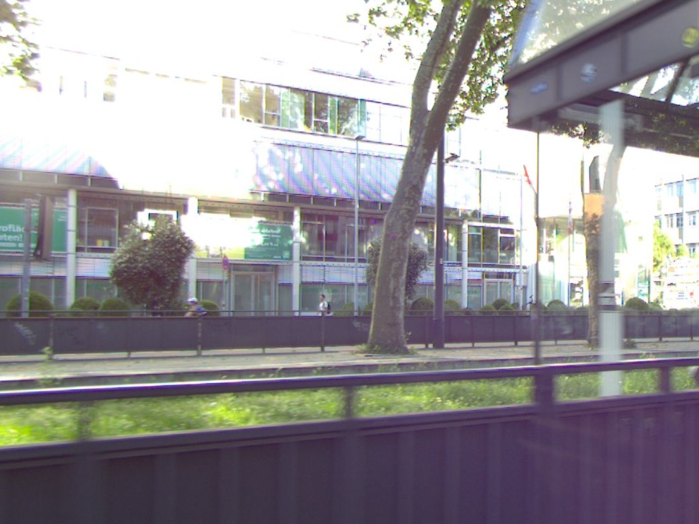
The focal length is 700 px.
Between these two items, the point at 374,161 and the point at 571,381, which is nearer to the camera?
the point at 571,381

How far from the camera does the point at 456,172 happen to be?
4408 centimetres

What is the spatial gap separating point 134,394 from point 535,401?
19.0 ft

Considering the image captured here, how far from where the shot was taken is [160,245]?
29949mm

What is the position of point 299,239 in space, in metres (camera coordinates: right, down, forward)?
(-2.76, -1.26, 42.32)

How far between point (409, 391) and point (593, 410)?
8.99 feet

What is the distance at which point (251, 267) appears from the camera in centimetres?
4129

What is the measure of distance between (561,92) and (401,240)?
36.8ft

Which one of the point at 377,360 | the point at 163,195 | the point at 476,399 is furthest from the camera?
the point at 163,195

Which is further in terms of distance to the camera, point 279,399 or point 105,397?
point 105,397

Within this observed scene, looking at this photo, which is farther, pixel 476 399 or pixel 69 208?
pixel 69 208

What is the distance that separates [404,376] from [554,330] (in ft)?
30.4

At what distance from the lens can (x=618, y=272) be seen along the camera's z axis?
3.46m

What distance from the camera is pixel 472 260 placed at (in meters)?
46.4

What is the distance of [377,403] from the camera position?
9.21 meters

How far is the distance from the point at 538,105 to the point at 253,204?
124 ft

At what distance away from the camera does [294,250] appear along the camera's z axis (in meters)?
40.7

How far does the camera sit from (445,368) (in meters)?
13.0

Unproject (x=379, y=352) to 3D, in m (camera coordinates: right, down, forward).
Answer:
(0.62, 1.72, 13.94)

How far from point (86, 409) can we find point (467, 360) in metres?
6.77

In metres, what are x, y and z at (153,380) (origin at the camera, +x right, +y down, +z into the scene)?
(-2.92, 1.75, 11.37)

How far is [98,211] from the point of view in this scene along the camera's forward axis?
43.9m

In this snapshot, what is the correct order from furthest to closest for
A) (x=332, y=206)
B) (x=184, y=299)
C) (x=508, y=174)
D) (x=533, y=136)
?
1. (x=508, y=174)
2. (x=332, y=206)
3. (x=184, y=299)
4. (x=533, y=136)
